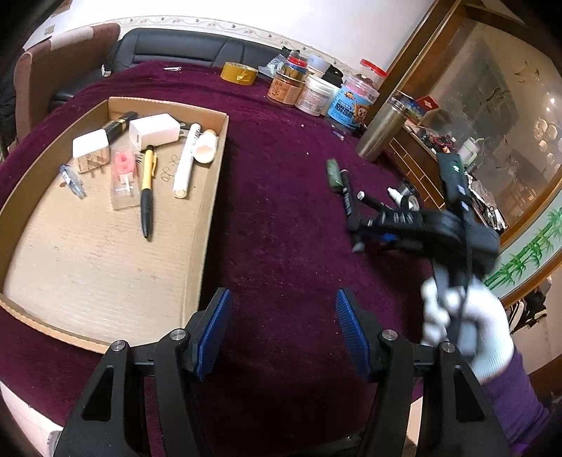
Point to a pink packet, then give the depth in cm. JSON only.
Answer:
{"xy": [123, 176], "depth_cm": 16.9}

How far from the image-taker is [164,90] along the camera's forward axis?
12.89 inches

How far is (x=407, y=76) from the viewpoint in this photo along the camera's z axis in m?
1.036

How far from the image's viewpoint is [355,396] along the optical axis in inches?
5.74

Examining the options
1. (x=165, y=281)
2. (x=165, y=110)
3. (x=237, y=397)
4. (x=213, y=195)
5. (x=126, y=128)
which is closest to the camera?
(x=237, y=397)

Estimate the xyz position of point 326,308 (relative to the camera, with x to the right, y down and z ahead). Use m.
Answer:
(0.042, 0.067, 0.192)

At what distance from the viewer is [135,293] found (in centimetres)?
12.6

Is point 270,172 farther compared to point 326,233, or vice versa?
point 270,172

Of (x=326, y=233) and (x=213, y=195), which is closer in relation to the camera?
(x=213, y=195)

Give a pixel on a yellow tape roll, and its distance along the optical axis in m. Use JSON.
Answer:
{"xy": [239, 73], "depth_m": 0.478}

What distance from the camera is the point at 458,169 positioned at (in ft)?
0.484

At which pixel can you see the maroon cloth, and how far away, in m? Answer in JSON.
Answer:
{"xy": [281, 148], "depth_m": 0.338}

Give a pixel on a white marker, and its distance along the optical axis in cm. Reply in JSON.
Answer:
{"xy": [186, 158], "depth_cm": 21.2}

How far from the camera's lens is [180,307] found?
0.451ft

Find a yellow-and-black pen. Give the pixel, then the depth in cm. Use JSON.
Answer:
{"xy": [148, 190], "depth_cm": 16.9}

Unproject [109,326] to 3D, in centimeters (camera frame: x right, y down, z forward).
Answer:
(-11.8, 6.1, 10.3)

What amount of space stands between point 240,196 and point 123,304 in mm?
162

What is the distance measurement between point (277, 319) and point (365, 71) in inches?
24.17

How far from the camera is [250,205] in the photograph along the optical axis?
230mm

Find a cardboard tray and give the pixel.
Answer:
(211, 176)

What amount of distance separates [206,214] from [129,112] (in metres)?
0.241

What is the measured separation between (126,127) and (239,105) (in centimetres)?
25.7

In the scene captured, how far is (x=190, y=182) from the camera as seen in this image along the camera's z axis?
0.209 meters
